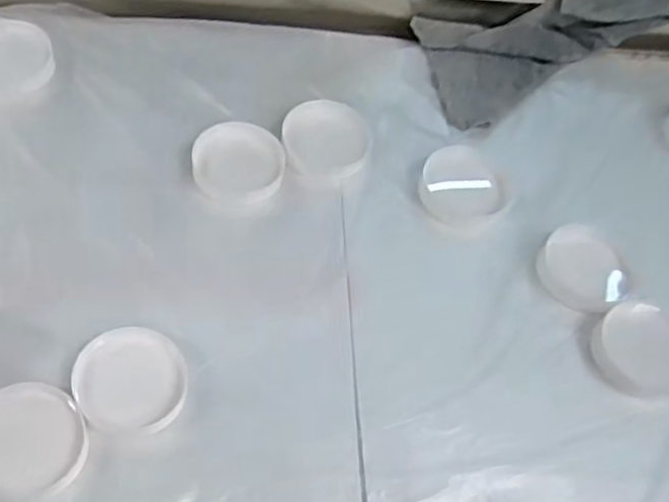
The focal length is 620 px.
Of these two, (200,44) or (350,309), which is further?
(200,44)

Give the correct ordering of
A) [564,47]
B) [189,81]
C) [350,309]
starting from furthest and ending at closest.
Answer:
[564,47], [189,81], [350,309]

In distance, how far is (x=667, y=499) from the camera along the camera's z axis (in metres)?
0.443

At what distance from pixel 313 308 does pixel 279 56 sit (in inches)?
10.63

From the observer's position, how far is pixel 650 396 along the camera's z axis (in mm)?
487

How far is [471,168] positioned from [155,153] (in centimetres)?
27.9

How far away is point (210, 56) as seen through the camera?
2.014ft

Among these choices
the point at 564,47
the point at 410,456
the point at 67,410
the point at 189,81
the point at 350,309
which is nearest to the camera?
the point at 67,410

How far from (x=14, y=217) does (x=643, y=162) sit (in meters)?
0.557

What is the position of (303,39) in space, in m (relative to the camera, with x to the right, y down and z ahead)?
(-0.037, -0.200, 0.652)

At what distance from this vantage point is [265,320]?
0.469 m

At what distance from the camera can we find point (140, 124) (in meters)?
0.559

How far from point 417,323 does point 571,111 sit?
0.281 meters

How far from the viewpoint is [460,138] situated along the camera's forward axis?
0.619m

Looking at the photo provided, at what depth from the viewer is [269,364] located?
1.468 feet

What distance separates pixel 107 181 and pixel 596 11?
19.49 inches

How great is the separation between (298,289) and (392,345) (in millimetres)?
85

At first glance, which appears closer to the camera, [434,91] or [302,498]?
[302,498]

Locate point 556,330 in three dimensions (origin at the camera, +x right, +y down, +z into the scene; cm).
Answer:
(17.1, 6.7, 51.5)

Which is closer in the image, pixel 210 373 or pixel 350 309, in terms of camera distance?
pixel 210 373

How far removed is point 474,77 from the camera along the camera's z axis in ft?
2.179

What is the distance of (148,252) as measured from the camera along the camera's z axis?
48.8cm

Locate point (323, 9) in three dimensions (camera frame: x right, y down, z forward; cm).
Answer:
(-1.8, -23.2, 67.1)
